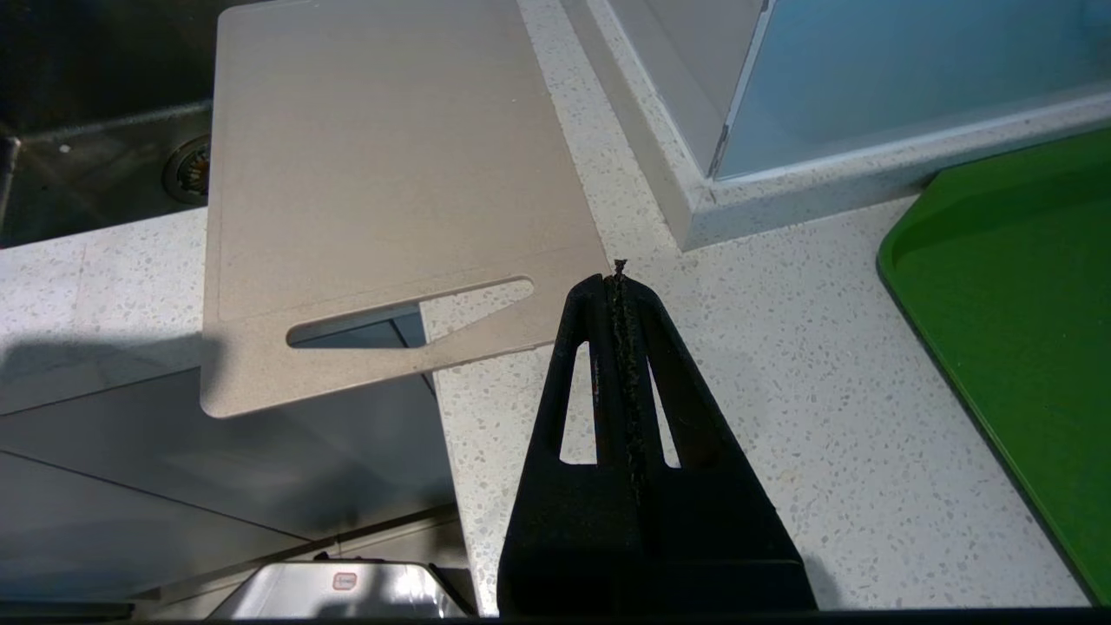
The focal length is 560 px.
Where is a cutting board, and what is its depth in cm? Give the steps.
Position in the image: (383, 156)
Edge pixels: (207, 209), (590, 209)
Apparent size = 590 − 207 = 383 px
Physical size ≈ 26.0 cm
Distance from the camera = focal length × physical size ÷ apparent size = 560 × 26.0 ÷ 383 = 38.0 cm
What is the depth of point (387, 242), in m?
0.36
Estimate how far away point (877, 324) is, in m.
0.34
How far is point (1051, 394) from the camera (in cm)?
31.0
